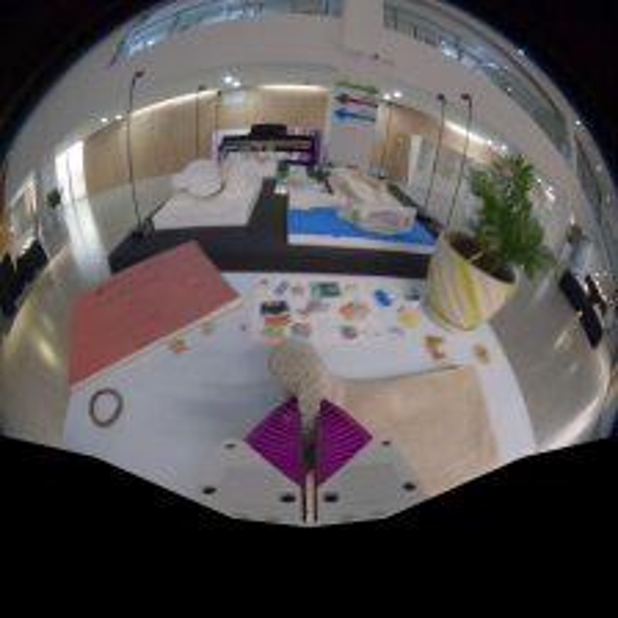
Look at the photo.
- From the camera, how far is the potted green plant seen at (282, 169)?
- Approximately 38.1 inches
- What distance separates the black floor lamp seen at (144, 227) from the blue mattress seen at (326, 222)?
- Approximately 23.1 inches
